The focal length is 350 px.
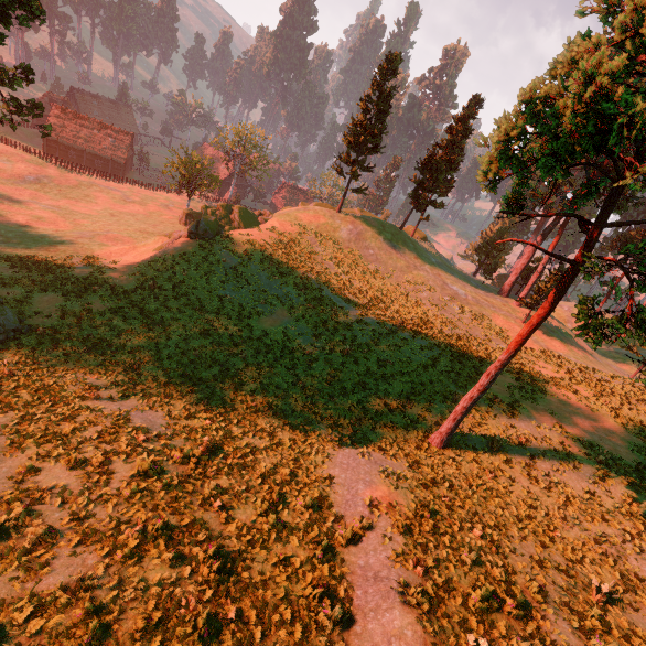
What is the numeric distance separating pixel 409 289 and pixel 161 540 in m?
32.3

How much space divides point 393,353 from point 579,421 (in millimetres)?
12306

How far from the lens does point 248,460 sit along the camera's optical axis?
1397 centimetres

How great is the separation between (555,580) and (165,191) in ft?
249

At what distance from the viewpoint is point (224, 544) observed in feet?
32.0

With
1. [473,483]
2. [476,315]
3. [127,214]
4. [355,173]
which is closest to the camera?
[473,483]

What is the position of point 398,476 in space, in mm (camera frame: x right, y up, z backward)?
(3111, -6288, -14221)

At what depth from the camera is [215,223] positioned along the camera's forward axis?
32.3 m

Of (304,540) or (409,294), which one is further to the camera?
(409,294)

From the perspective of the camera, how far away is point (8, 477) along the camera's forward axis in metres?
10.8

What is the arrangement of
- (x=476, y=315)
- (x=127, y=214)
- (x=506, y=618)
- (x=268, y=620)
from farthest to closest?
1. (x=127, y=214)
2. (x=476, y=315)
3. (x=506, y=618)
4. (x=268, y=620)

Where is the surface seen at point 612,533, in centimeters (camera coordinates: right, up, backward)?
(1152, -835, -1348)

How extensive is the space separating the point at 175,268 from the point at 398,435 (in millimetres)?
21848

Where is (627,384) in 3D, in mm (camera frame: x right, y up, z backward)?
(24703, -4949, -27595)

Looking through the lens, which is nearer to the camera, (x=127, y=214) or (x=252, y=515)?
(x=252, y=515)

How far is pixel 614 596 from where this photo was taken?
33.3 ft

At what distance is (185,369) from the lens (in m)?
20.4

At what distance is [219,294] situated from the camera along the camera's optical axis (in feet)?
88.3

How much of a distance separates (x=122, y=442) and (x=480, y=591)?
1252 cm

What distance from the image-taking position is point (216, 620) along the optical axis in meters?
7.77

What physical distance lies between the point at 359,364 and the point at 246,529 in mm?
12985

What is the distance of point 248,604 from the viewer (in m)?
8.26
